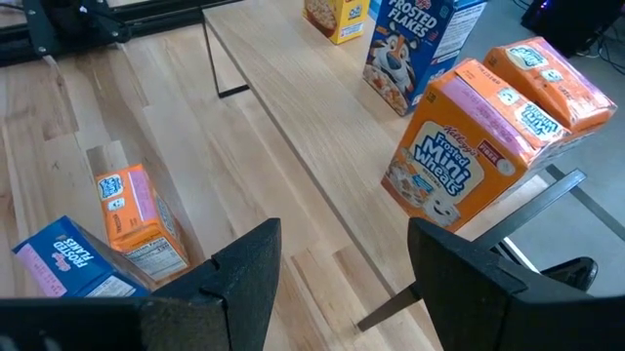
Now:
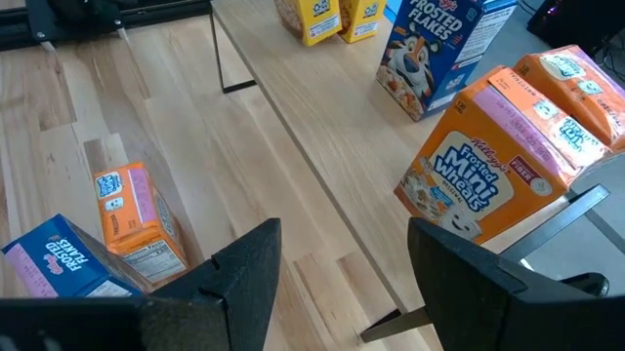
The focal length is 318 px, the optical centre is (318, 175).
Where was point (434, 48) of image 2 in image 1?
[413, 45]
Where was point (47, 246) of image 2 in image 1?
[55, 245]
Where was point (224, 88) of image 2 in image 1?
[219, 93]
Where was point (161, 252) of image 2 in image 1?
[162, 249]
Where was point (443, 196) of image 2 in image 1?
[424, 183]
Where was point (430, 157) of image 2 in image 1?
[409, 147]
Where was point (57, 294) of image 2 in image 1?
[64, 290]
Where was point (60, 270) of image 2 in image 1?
[67, 267]
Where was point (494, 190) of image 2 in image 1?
[467, 174]
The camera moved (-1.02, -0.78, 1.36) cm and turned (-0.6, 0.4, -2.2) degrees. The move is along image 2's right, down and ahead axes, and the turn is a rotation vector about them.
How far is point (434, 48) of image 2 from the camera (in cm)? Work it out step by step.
Match in image 1: (413, 45)
Lens distortion: small
Corrected for the turn = (413, 45) rotated by (0.6, -0.4, 2.2) degrees = (416, 45)
Parallax in x = 416 - 434 = -18 px
Pixels from centre = 416 - 318 = 98 px
Depth = (focal length × move right - pixels from centre × move ahead) / parallax = (318 × (-1.02) - 98 × 1.36) / (-18) = (-324.36 - 133.28) / (-18) = -457.64 / (-18) = 25.4 cm
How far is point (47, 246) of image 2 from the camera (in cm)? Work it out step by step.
Match in image 1: (55, 245)
Lens distortion: small
Corrected for the turn = (55, 245) rotated by (0.6, -0.4, 2.2) degrees = (49, 232)
Parallax in y = 232 - 246 = -14 px
Pixels from centre = 232 - 175 = 57 px
Depth = (focal length × move down - pixels from centre × move ahead) / parallax = (318 × (-0.78) - 57 × 1.36) / (-14) = (-248.04 - 77.52) / (-14) = -325.56 / (-14) = 23.3 cm
